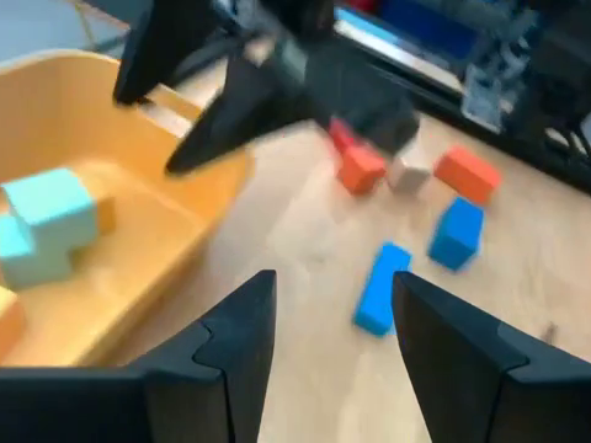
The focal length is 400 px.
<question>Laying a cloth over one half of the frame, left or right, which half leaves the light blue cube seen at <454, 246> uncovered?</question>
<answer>left</answer>
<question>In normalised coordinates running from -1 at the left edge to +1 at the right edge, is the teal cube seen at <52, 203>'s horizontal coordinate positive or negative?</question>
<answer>negative</answer>
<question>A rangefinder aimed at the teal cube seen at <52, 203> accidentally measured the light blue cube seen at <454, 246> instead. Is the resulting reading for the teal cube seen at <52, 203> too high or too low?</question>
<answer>too high</answer>
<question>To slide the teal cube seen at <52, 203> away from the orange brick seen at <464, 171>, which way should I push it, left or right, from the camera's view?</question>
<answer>left</answer>
